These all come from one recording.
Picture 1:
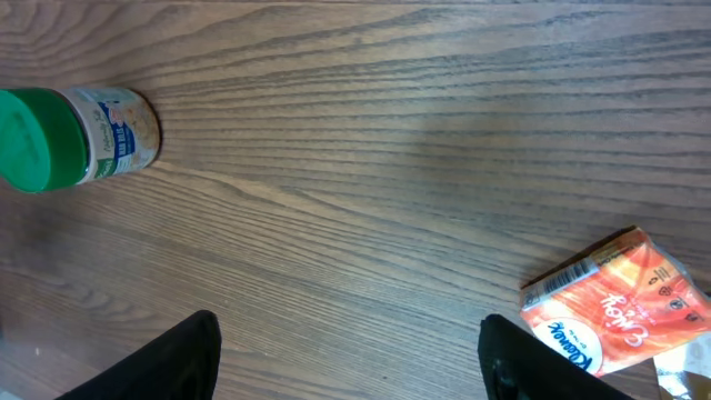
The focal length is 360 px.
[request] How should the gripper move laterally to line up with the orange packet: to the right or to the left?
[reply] Right.
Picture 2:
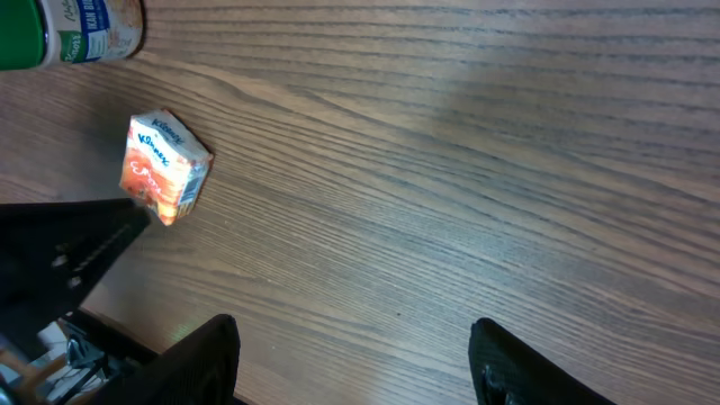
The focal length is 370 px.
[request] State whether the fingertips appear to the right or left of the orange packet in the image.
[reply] Right.
